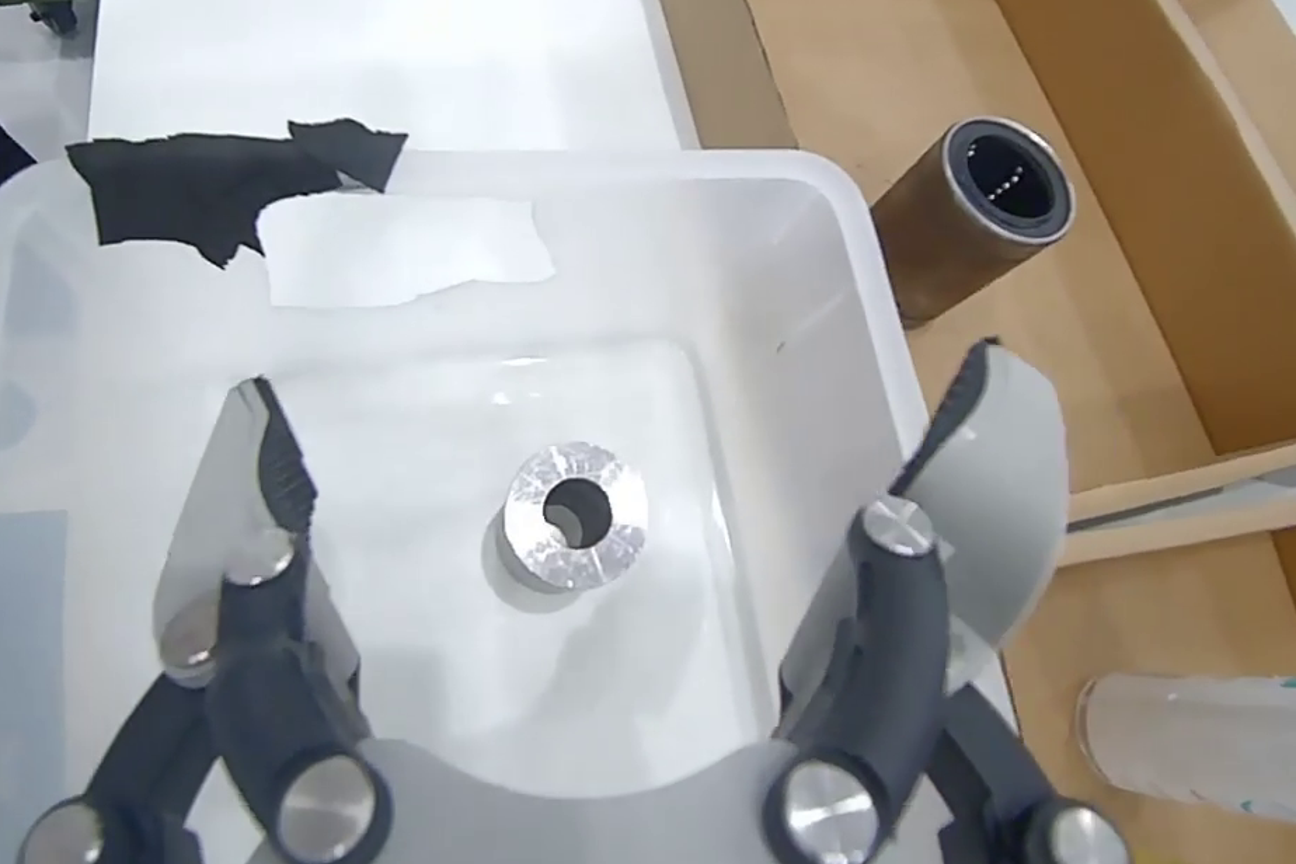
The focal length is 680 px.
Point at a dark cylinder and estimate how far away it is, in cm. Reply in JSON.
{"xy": [972, 212], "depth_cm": 20.6}
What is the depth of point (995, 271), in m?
0.222
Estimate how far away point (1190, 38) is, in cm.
27.7
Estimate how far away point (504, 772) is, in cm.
19.4
